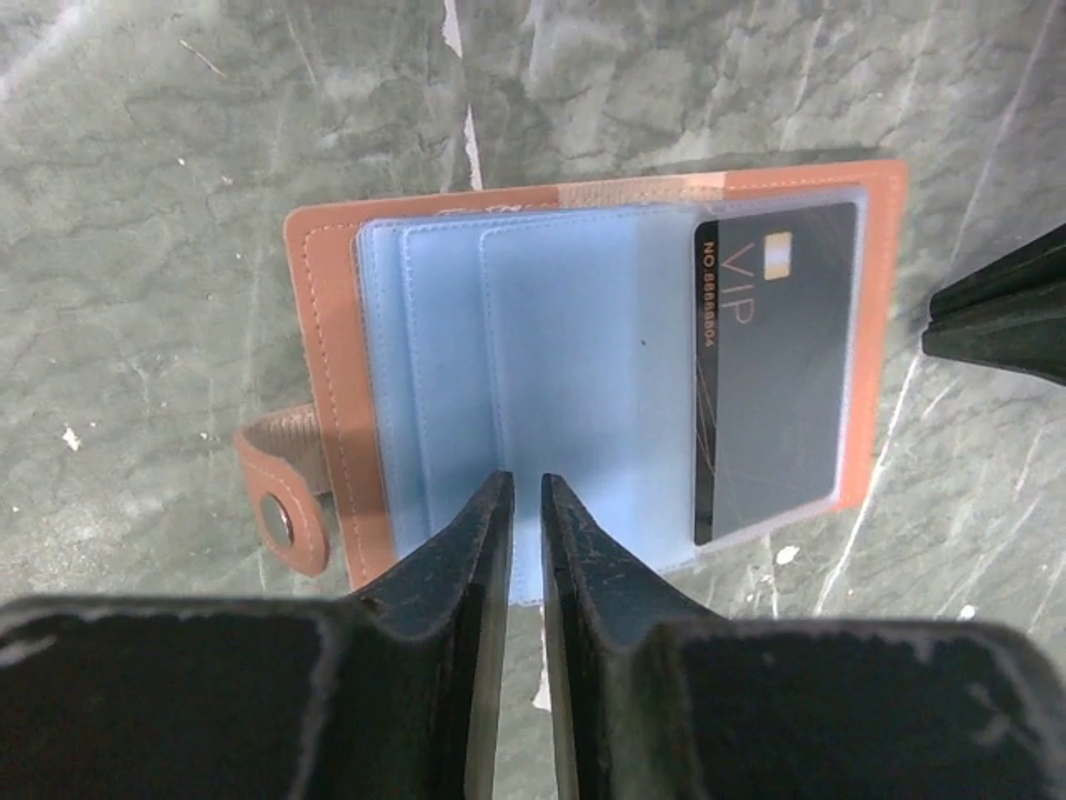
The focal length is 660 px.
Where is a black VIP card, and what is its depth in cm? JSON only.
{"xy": [775, 270], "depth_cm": 16.3}
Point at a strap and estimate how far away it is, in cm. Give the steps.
Pixel: (278, 449)
Endpoints: (252, 504), (328, 485)
Apparent span = sqrt((328 - 252)**2 + (504 - 485)**2) = 78 px
Physical span ~ 1.7 cm
Distance from the camera = focal length * physical span / apparent span = 660 * 1.7 / 78 = 14.4 cm
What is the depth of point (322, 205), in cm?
13.3
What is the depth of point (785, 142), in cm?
16.6
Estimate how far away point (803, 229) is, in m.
0.164
